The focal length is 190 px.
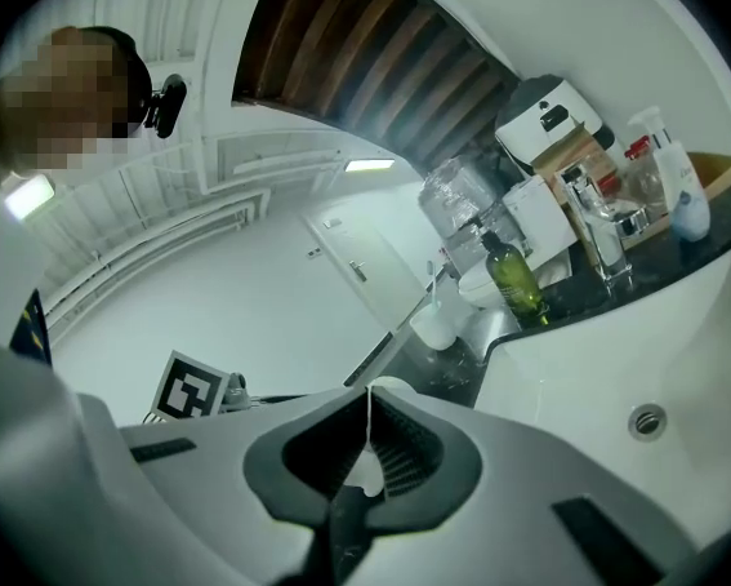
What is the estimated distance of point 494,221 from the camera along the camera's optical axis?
1.058 m

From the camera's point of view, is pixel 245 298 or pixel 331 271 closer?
pixel 245 298

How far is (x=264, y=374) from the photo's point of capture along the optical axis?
1663 millimetres

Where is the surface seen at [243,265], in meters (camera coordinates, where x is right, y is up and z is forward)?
(-1.338, 0.302, 1.932)

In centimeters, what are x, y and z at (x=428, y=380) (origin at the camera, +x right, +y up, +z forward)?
(11.3, -15.7, 32.2)

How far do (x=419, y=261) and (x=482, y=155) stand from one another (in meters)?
2.061

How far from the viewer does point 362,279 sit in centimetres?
264.4

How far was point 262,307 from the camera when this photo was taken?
1.886m

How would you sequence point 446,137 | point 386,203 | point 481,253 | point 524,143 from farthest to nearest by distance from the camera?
point 386,203 → point 446,137 → point 481,253 → point 524,143

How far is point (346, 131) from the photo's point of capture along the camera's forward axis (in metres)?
1.395

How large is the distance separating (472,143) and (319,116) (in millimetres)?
1499

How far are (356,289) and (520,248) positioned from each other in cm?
195.9

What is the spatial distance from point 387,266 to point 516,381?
2.795 meters

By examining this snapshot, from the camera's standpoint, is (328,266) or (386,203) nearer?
(328,266)

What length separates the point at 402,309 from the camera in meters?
2.794

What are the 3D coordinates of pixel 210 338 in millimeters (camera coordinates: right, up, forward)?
(-1444, -424, 1530)

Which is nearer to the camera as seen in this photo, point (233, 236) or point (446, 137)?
point (446, 137)

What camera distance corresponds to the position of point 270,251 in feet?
7.040

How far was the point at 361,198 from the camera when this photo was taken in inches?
130.45

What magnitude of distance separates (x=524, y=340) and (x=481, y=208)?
3.694 feet

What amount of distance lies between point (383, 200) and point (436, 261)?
5.215 feet

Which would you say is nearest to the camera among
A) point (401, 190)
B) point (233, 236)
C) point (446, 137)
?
point (446, 137)

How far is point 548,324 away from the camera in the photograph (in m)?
0.217
